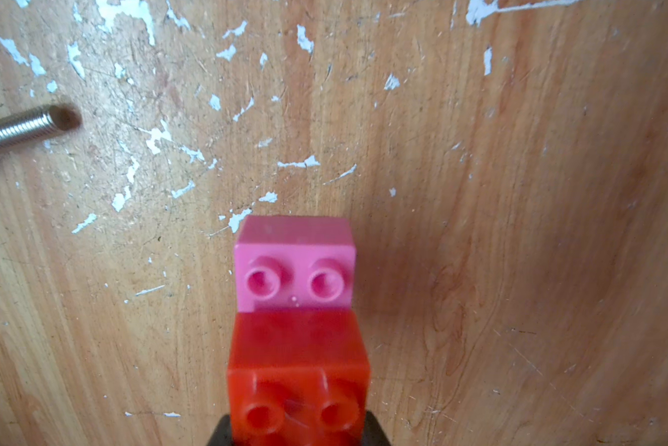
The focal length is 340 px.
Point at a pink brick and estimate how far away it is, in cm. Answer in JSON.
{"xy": [293, 253], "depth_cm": 8.1}
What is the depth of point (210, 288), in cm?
20.9
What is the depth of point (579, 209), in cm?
18.3
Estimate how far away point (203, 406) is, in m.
0.251
